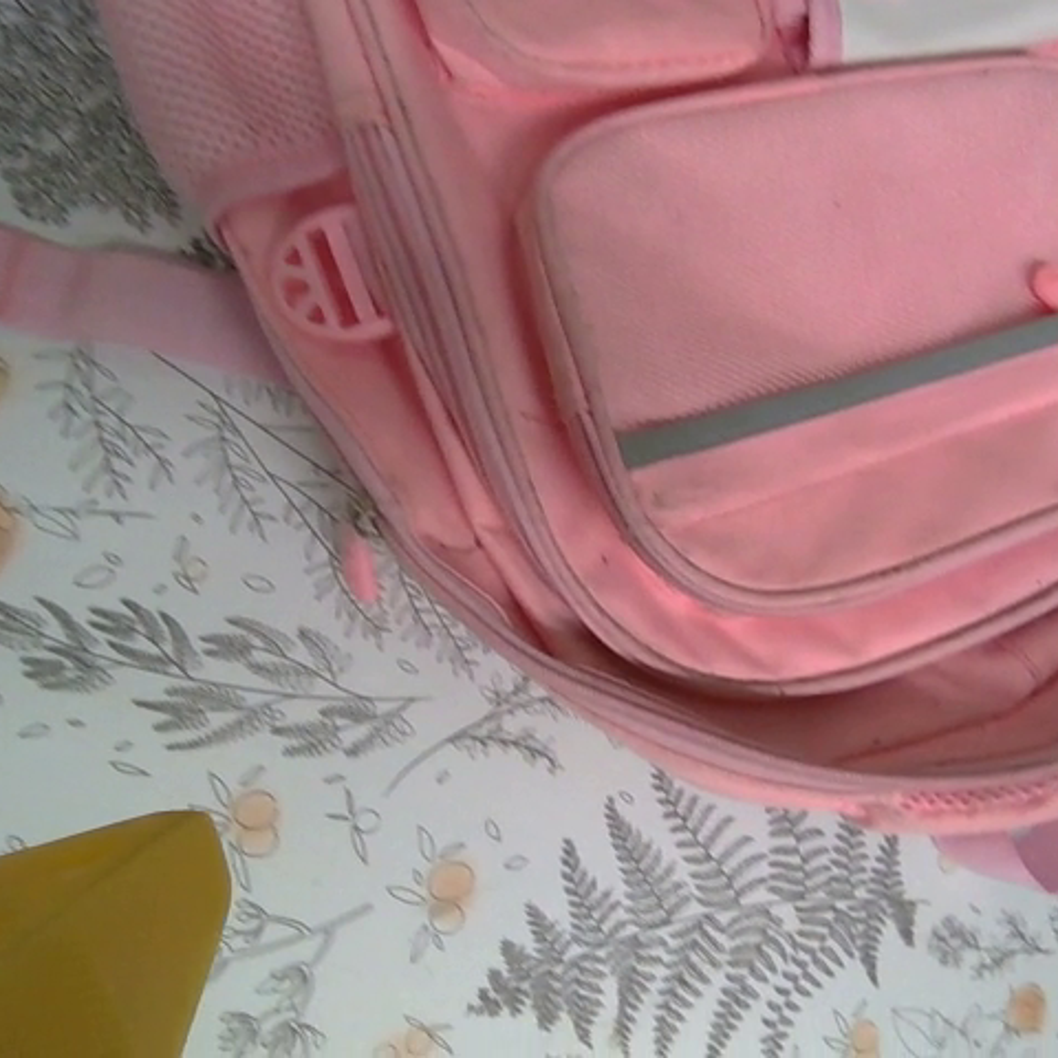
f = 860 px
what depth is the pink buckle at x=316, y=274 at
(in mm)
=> 212mm
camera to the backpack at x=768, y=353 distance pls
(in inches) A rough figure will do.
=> 9in
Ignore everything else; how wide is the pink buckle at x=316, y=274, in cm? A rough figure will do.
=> 2cm
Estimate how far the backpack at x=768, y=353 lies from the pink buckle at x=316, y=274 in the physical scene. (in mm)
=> 119mm
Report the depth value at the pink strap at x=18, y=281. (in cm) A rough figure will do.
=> 22cm
